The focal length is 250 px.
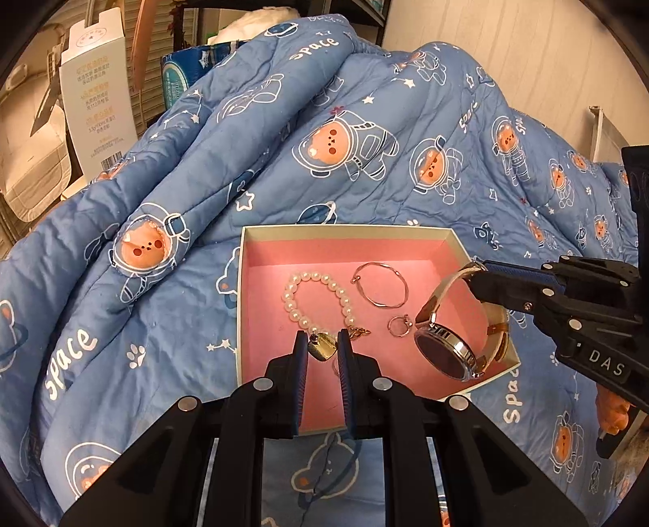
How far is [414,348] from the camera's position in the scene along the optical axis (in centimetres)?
19.4

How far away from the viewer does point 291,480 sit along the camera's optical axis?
4.61 inches

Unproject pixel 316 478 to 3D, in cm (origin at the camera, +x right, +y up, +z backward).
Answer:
(-0.5, -13.3, -12.1)

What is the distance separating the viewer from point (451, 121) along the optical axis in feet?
0.83

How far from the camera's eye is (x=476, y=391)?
0.17 metres

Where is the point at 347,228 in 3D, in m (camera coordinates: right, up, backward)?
(0.019, 0.037, -0.203)

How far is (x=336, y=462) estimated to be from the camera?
5.13 inches

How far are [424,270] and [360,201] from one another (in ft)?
0.34

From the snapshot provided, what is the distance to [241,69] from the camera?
0.740 ft

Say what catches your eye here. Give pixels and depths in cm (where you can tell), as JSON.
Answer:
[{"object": "small gold heart-shaped pendant", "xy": [323, 345], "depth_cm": 11.9}, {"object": "thin silver hoop bangle", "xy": [380, 289]}, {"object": "white pearl bracelet", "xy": [316, 298]}, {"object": "small silver ring", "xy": [398, 326]}]

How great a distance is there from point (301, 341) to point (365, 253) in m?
0.14

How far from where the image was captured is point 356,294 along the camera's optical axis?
0.22m

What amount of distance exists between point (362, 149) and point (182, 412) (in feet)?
0.83

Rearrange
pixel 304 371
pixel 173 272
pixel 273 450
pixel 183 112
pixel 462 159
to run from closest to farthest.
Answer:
pixel 304 371 < pixel 273 450 < pixel 173 272 < pixel 183 112 < pixel 462 159

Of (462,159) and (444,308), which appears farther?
(462,159)

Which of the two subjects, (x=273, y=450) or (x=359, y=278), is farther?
(x=359, y=278)

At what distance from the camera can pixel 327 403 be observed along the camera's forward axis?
0.519 feet

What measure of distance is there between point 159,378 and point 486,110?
0.52m
